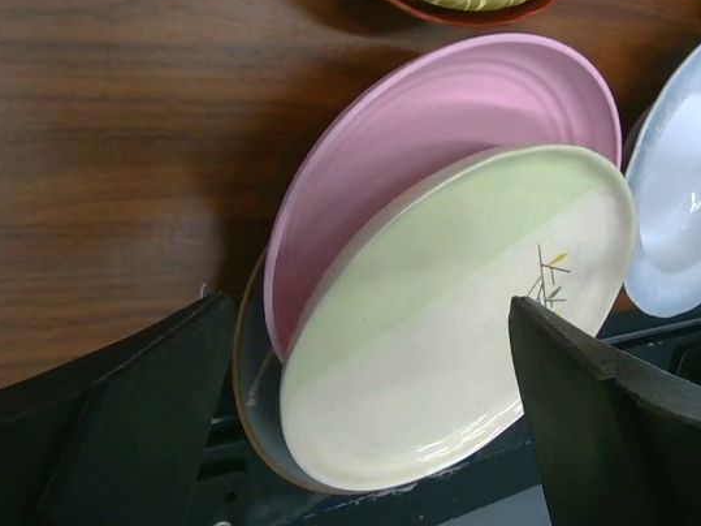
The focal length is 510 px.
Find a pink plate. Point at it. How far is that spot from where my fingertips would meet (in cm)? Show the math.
Where the fingertips would meet: at (370, 301), depth ~ 14.8 cm
Pink plate: at (481, 93), depth ~ 22.3 cm
Ahead = object depth - fingertip depth = 22.3 - 14.8 = 7.5 cm
Right of the fingertips ~ 4.5 cm
Down from the fingertips ~ -7.9 cm
Total distance = sqrt(ahead**2 + right**2 + down**2) = sqrt(7.5**2 + 4.5**2 + (-7.9)**2) = 11.8 cm
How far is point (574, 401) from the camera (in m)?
0.09
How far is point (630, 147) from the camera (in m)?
0.33
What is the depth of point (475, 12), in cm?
20.6
